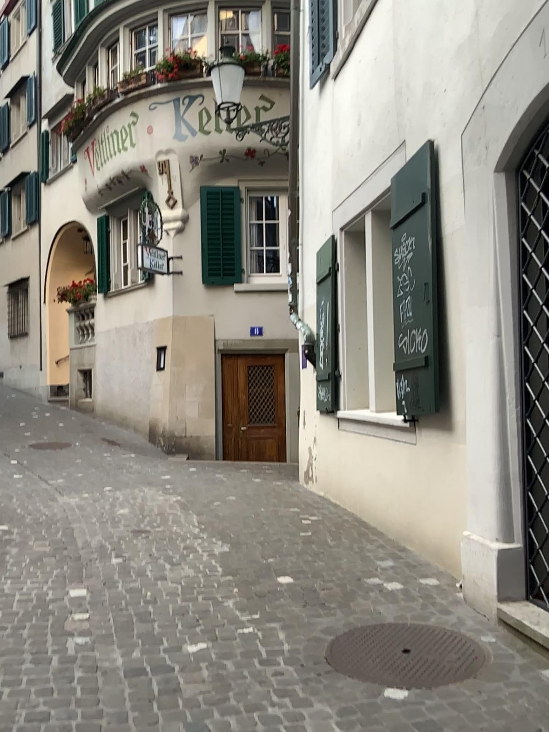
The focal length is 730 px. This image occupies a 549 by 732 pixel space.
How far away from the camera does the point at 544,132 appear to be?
343 centimetres

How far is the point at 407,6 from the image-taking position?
4.88 m

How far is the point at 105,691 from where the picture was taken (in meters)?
2.88

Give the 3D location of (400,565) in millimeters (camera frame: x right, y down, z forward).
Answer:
(792, 1252, 4592)

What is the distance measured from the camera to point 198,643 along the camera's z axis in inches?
133

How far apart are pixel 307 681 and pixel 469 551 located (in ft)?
4.21

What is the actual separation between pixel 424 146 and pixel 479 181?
0.87 meters

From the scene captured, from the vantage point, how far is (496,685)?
2.94m

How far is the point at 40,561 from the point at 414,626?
8.01 feet

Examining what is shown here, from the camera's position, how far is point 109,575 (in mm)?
4402

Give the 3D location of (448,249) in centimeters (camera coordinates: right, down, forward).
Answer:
(101, -68, 427)

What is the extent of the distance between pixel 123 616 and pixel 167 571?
77 cm

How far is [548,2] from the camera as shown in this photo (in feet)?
10.3

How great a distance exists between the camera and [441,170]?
4321 mm

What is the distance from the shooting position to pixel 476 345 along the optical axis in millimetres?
3931

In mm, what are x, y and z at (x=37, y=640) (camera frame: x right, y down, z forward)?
(-1111, 1285, 3370)

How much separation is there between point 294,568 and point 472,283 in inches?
80.4

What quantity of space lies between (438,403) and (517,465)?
1094 mm
